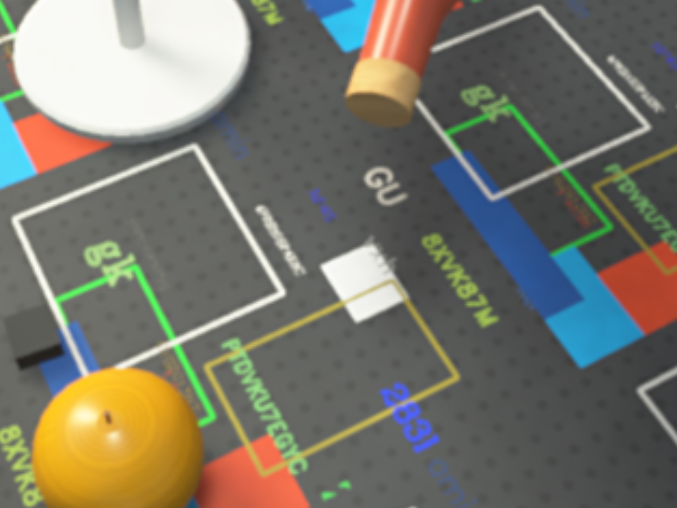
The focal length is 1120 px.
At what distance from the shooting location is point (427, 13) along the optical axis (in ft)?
1.613

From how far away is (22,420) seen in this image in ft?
1.948

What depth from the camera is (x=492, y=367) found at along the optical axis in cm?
62.3

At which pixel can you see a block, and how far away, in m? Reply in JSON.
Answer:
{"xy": [33, 336], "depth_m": 0.603}

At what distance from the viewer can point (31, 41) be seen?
717 mm

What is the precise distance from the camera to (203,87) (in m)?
0.702

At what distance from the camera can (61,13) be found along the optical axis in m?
0.731
